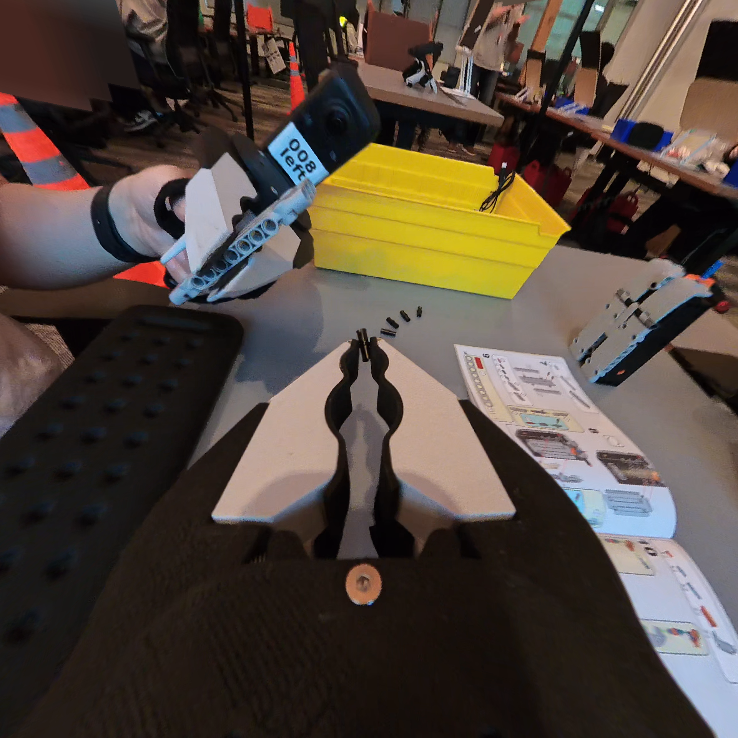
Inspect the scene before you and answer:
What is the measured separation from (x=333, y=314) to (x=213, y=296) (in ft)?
0.649

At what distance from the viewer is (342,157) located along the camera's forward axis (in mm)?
226

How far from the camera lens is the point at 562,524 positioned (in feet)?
0.206

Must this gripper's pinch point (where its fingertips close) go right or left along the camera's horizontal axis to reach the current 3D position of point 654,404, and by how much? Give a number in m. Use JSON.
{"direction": "right", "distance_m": 0.295}

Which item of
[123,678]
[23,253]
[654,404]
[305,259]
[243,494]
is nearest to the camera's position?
[123,678]

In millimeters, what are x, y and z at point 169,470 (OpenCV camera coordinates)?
(-118, 60, 184)

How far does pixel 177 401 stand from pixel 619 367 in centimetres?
39.0

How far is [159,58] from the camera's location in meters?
2.307

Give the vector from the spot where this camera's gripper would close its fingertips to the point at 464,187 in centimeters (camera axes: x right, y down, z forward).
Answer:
(15.2, -27.4, 33.6)

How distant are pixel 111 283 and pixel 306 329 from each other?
0.330 m

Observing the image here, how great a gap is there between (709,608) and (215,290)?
1.083 ft

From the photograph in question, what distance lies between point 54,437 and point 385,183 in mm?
499

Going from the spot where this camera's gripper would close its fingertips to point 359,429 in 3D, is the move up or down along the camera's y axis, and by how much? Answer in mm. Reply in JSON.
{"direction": "down", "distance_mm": 60}

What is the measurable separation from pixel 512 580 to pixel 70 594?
0.613ft

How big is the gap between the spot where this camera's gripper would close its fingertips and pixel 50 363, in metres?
0.280

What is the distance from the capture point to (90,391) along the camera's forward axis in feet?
0.662

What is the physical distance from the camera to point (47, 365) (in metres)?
0.250

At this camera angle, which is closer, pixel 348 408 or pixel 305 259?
pixel 348 408

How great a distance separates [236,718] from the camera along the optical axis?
38 mm

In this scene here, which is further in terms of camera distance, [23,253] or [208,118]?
[208,118]

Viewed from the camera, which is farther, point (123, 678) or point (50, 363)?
point (50, 363)

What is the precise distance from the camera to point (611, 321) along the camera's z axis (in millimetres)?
309

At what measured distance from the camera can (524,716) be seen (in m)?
0.038

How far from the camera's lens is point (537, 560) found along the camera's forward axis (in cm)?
5.7

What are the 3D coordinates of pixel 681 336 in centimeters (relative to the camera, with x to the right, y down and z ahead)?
(42.8, -4.4, 42.4)

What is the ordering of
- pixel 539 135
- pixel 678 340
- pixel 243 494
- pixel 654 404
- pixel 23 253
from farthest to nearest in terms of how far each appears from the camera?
pixel 539 135 → pixel 678 340 → pixel 654 404 → pixel 23 253 → pixel 243 494

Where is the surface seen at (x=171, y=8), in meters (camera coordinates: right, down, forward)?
(-1.369, -2.499, 2.148)
